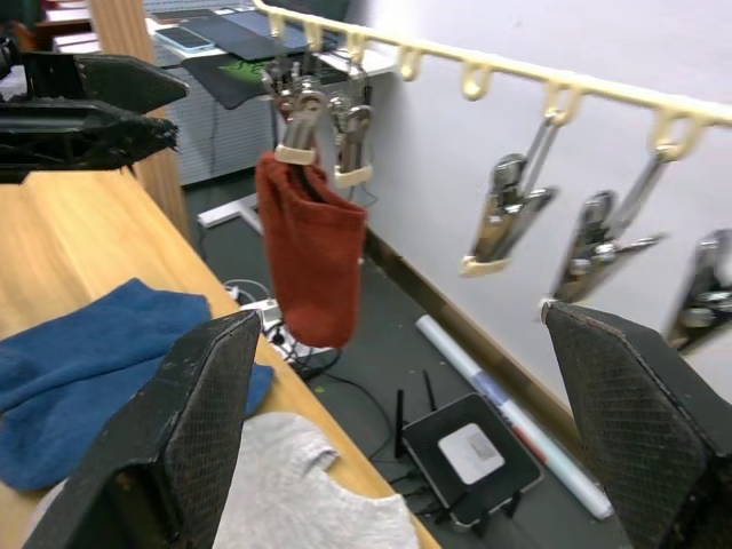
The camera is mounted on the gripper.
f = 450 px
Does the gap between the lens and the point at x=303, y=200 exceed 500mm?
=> no
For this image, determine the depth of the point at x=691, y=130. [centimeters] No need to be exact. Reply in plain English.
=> The point at x=691, y=130 is at a depth of 18cm.
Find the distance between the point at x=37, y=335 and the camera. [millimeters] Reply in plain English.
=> The distance between the lens and the point at x=37, y=335 is 369mm.
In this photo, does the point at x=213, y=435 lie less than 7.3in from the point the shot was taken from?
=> yes
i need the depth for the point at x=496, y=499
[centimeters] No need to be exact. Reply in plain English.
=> The estimated depth of the point at x=496, y=499 from the camera is 87cm.
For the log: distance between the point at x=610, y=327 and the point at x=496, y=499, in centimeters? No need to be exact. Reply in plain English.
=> The point at x=610, y=327 and the point at x=496, y=499 sit about 93cm from each other.
